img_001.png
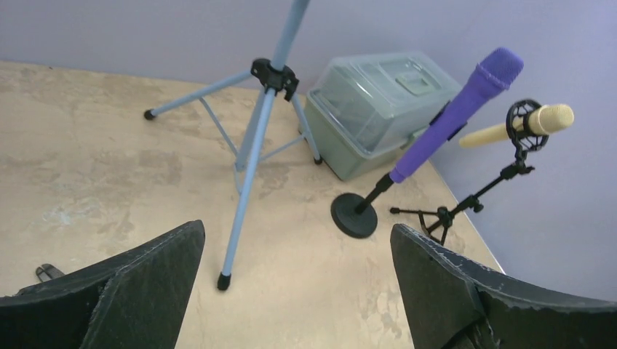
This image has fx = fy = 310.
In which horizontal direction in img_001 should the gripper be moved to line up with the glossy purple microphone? right
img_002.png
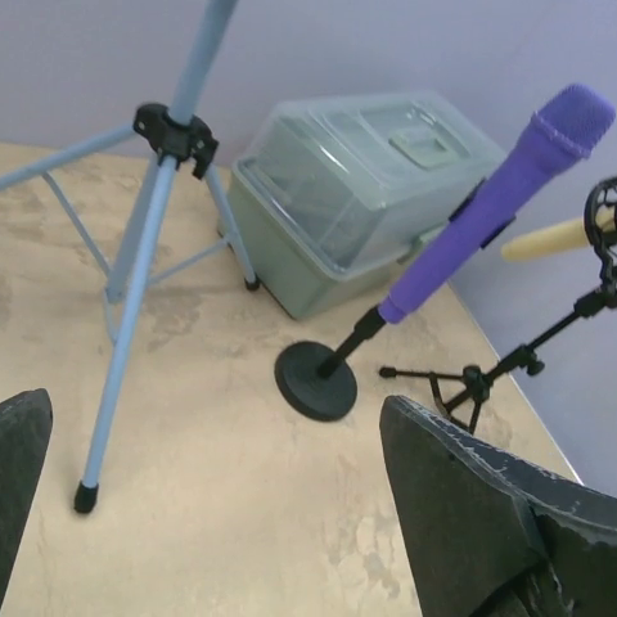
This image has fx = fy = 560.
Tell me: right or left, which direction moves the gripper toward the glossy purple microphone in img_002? right
